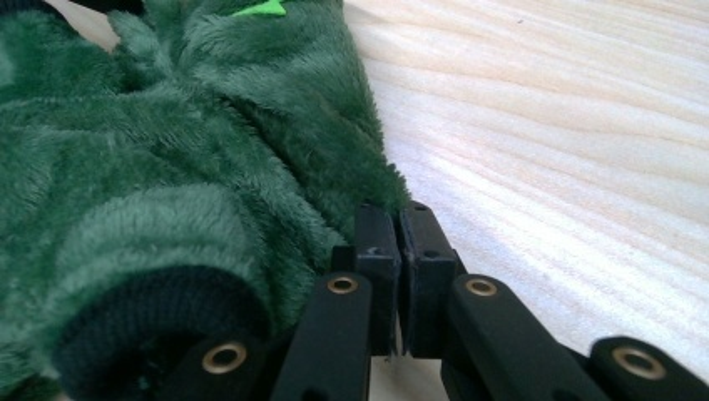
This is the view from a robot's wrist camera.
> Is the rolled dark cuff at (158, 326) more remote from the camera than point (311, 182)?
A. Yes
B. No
B
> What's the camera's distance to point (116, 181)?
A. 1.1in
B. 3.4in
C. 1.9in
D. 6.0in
B
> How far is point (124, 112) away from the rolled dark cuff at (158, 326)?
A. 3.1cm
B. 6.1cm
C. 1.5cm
B
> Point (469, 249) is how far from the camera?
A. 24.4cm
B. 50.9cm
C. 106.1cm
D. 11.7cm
D
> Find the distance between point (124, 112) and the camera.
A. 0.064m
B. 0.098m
B
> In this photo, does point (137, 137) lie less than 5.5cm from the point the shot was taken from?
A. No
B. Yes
A
